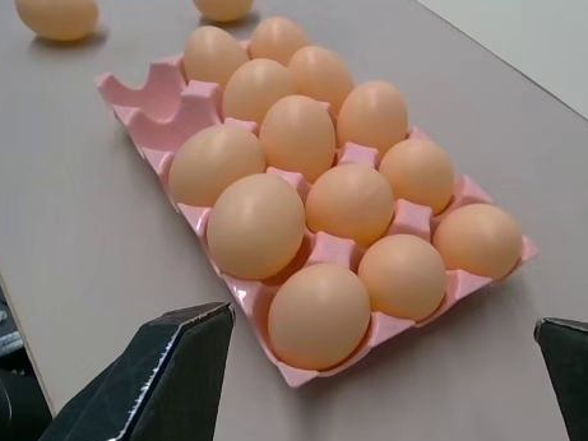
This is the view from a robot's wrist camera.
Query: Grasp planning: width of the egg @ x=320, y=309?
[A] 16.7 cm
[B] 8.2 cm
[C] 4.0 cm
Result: [C] 4.0 cm
